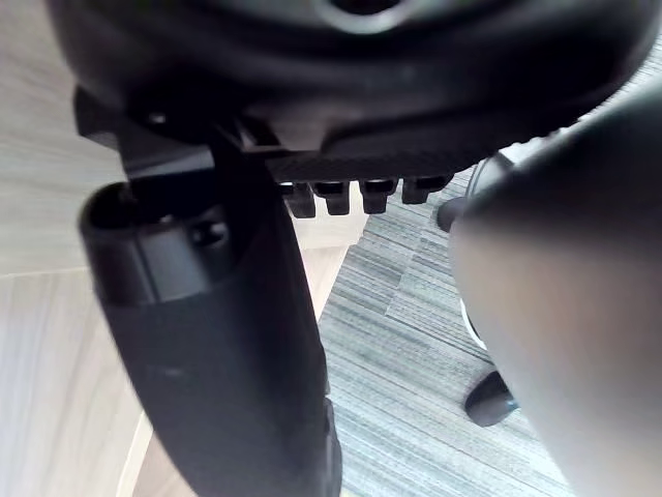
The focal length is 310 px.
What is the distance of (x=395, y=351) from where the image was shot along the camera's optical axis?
0.622 meters

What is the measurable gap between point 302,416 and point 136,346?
3.6cm

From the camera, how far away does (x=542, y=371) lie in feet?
0.348

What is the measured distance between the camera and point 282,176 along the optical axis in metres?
0.071

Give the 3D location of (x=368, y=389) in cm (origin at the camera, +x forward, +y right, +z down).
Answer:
(63.7, 6.3, 28.1)

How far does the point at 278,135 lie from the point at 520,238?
0.094 m

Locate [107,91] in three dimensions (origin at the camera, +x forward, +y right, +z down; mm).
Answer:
(44, -33, -23)

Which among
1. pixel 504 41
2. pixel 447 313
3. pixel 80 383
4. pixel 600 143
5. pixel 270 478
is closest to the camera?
pixel 504 41

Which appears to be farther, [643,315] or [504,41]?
[643,315]

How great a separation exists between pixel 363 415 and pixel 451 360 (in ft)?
0.699

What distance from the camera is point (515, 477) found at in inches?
23.28

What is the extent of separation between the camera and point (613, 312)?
0.262 ft

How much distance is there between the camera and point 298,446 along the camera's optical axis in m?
0.067

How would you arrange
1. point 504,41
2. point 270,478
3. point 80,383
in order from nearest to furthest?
point 504,41
point 270,478
point 80,383

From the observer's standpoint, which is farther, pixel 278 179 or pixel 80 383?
pixel 80 383

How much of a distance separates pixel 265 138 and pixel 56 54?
0.121 meters

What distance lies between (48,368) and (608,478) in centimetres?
27.8

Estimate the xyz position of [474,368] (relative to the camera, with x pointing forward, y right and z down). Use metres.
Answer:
(0.597, 0.261, 0.222)

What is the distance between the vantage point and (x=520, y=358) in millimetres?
117

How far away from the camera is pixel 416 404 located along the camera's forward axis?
2.036 feet

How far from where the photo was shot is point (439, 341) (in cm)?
60.6

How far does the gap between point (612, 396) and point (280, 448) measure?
88 millimetres
